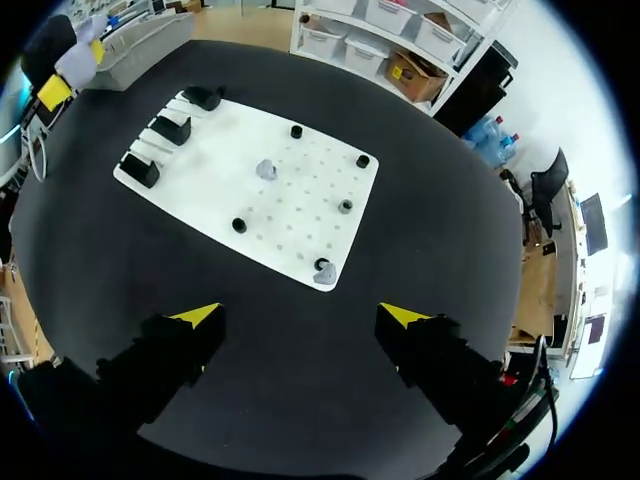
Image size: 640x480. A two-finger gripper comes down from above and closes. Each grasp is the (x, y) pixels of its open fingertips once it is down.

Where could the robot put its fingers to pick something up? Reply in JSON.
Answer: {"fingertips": [[293, 282], [344, 268]]}

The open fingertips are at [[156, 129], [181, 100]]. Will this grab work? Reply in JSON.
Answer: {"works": false, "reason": "finger_hits_object"}

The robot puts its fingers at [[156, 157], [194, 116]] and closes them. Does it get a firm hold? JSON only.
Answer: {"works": true}

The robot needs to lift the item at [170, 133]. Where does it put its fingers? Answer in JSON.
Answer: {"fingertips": [[151, 131], [203, 137]]}

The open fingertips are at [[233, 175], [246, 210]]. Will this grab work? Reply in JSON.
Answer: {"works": false, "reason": "misses"}

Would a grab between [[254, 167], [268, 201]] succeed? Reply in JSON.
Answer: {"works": true}

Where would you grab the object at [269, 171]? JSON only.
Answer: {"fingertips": [[246, 182], [284, 180]]}

